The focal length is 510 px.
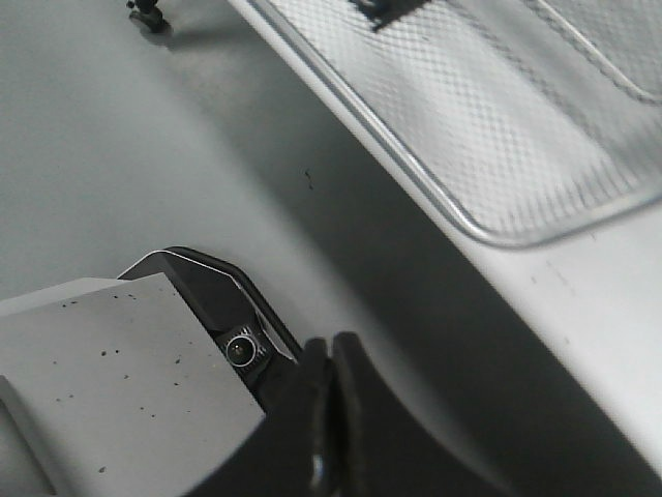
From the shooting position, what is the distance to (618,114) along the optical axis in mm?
273

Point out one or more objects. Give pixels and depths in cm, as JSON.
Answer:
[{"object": "lens", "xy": [243, 351], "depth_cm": 81.8}]

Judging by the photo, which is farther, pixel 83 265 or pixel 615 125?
pixel 83 265

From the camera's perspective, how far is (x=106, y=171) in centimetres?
112.8

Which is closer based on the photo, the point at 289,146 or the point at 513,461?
the point at 513,461

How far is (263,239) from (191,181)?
206 mm

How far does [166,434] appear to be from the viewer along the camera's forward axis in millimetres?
578

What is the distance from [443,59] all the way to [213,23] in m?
1.006

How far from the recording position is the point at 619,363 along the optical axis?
25.1 cm

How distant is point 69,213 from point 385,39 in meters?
1.019

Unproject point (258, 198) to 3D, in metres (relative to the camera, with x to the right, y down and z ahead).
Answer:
(-0.147, -0.081, 1.072)

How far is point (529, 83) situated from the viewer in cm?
28.1

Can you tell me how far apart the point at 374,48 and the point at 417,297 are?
746 mm

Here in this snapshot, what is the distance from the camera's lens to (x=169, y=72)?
1.152 meters

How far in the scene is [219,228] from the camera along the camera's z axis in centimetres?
107.1

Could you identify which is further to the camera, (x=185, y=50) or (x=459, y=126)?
(x=185, y=50)

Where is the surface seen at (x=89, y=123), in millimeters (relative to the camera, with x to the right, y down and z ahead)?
(-536, -253, 1153)

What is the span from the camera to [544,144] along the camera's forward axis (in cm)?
27.4
